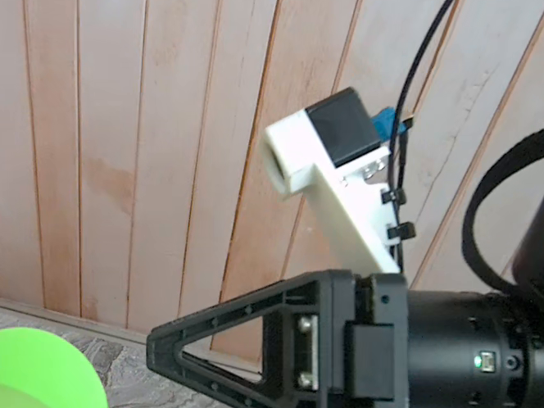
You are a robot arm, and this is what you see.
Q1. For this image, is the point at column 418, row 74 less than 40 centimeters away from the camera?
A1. no

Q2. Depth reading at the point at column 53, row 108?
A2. Approximately 56 centimeters.

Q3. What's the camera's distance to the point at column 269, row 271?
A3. 66 centimeters or so.

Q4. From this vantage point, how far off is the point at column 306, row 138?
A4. Around 27 centimeters.

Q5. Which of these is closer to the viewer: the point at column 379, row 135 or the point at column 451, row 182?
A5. I'd say the point at column 379, row 135.

